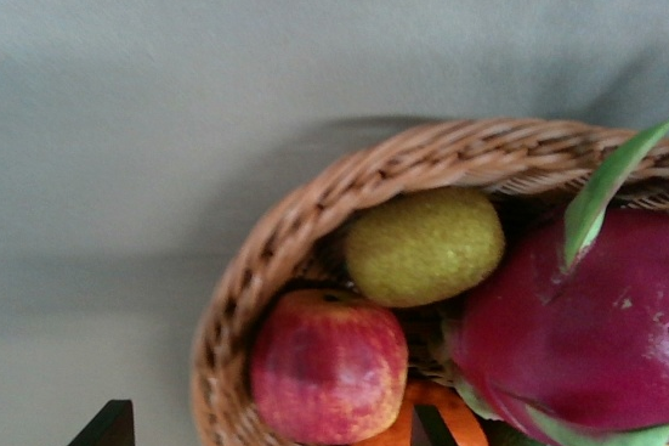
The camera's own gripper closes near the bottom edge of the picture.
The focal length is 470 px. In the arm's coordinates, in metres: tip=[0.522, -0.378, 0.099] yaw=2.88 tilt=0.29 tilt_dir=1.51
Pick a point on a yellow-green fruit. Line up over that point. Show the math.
Yellow-green fruit: at (418, 248)
Going straight down, the gripper lands at: (272, 372)
Error right in the image ≈ 0.059 m
Error up in the image ≈ 0.053 m
Image right, in the arm's axes = (cos(yaw), sin(yaw)) = (cos(2.88), sin(2.88)) = (-0.966, 0.259)
Image up, in the arm's axes = (-sin(yaw), cos(yaw)) = (-0.259, -0.966)
Move = error right * image right + error up * image up = 0.059 * (-0.966, 0.259) + 0.053 * (-0.259, -0.966) = (-0.071, -0.036) m
Goal = tip + move = (0.522, -0.378) + (-0.071, -0.036) = (0.451, -0.414) m
Distance to move = sqrt((-0.071)^2 + (-0.036)^2) = 0.080 m
Lined up already (within 0.02 m)? 0.080 >= 0.02, so no
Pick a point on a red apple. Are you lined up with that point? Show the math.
Red apple: at (329, 354)
Going straight down, the gripper lands at: (272, 372)
Error right in the image ≈ 0.024 m
Error up in the image ≈ 0.011 m
Image right, in the arm's axes = (cos(yaw), sin(yaw)) = (cos(2.88), sin(2.88)) = (-0.966, 0.259)
Image up, in the arm's axes = (-sin(yaw), cos(yaw)) = (-0.259, -0.966)
Move = error right * image right + error up * image up = 0.024 * (-0.966, 0.259) + 0.011 * (-0.259, -0.966) = (-0.026, -0.004) m
Goal = tip + move = (0.522, -0.378) + (-0.026, -0.004) = (0.496, -0.382) m
Distance to move = sqrt((-0.026)^2 + (-0.004)^2) = 0.026 m
Lined up (within 0.02 m)? 0.026 >= 0.02, so no
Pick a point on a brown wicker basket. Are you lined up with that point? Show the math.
Brown wicker basket: at (529, 162)
Going straight down, the gripper lands at: (272, 372)
Error right in the image ≈ 0.101 m
Error up in the image ≈ 0.084 m
Image right, in the arm's axes = (cos(yaw), sin(yaw)) = (cos(2.88), sin(2.88)) = (-0.966, 0.259)
Image up, in the arm's axes = (-sin(yaw), cos(yaw)) = (-0.259, -0.966)
Move = error right * image right + error up * image up = 0.101 * (-0.966, 0.259) + 0.084 * (-0.259, -0.966) = (-0.119, -0.055) m
Goal = tip + move = (0.522, -0.378) + (-0.119, -0.055) = (0.403, -0.433) m
Distance to move = sqrt((-0.119)^2 + (-0.055)^2) = 0.131 m
Lined up (within 0.02 m)? 0.131 >= 0.02, so no
